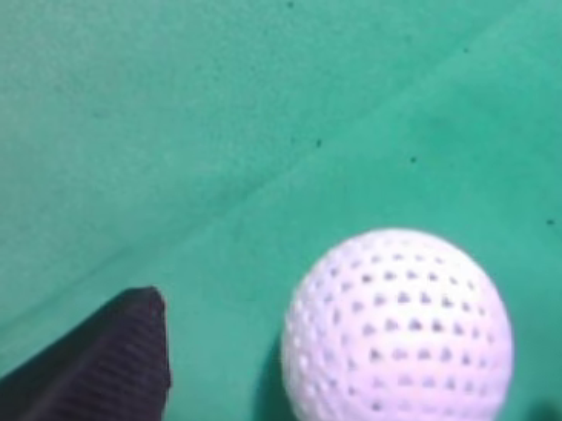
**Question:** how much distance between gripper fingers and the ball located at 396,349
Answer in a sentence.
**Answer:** Measured at the fingertips, my distance to the ball located at 396,349 is 0.7 centimeters.

